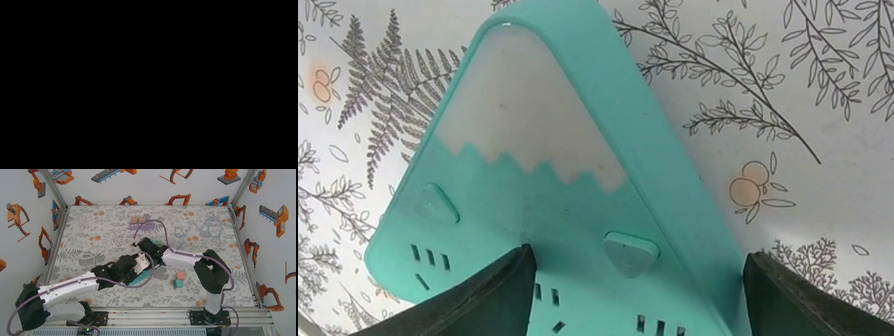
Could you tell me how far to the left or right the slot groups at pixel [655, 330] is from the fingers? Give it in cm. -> Right by 0.5 centimeters.
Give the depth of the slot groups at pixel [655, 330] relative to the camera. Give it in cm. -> 14.4 centimeters.
